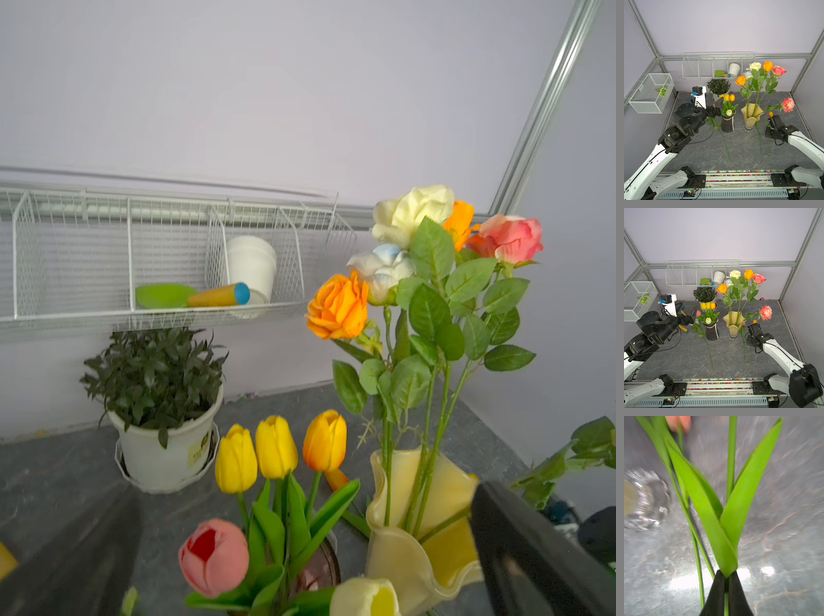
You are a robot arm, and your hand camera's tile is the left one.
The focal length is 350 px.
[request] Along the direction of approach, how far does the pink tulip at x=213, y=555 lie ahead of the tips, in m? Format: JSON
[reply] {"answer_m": 0.053}
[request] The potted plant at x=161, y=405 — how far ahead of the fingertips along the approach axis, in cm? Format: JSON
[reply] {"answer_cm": 30.1}
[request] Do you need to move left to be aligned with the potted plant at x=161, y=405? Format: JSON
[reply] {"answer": true}
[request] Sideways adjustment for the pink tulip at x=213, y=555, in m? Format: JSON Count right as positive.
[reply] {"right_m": -0.050}
